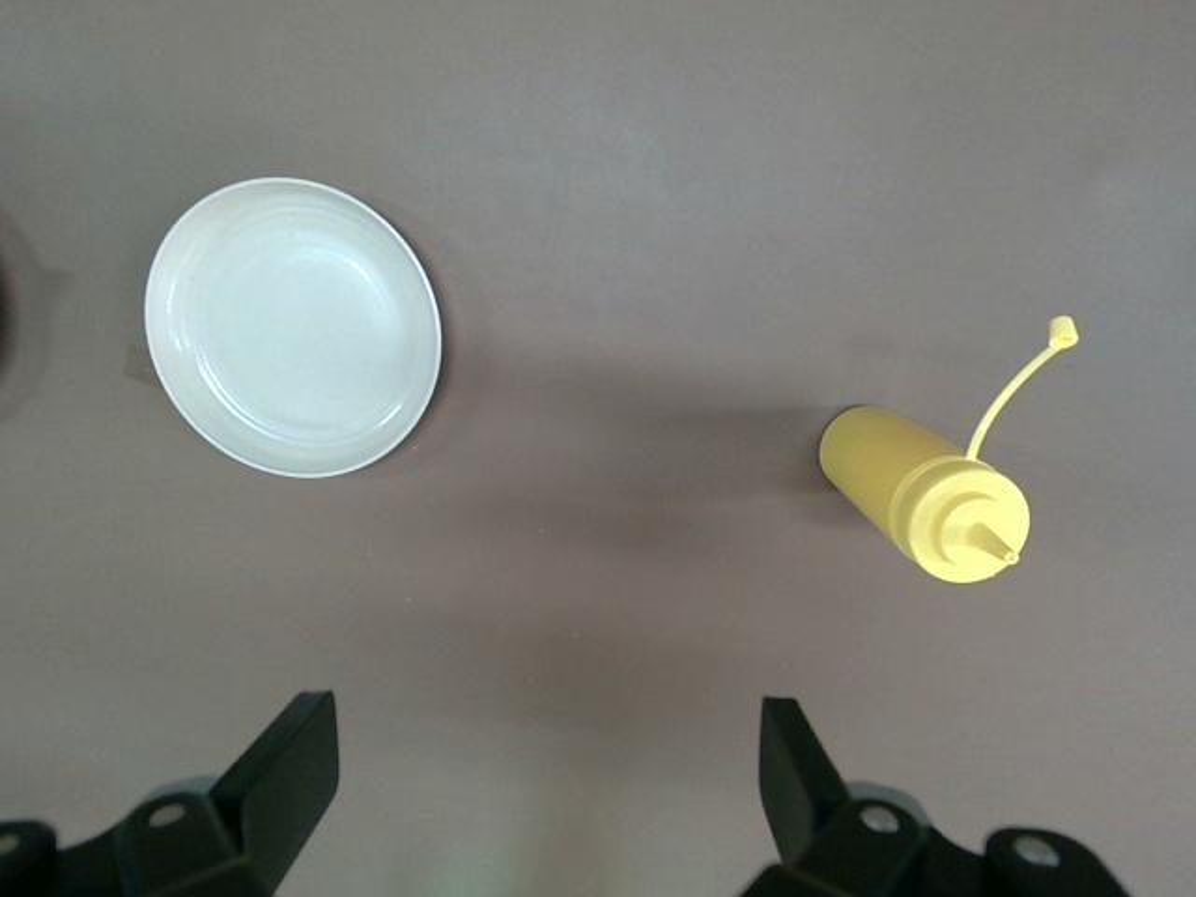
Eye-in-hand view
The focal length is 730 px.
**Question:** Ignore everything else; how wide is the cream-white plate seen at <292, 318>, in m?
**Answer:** Roughly 0.198 m.

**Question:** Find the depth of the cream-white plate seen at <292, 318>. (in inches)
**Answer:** Around 19.6 in.

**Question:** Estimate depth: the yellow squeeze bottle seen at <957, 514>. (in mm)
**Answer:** Somewhere near 354 mm.

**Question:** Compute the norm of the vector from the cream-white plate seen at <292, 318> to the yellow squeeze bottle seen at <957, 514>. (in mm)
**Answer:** Close to 432 mm.

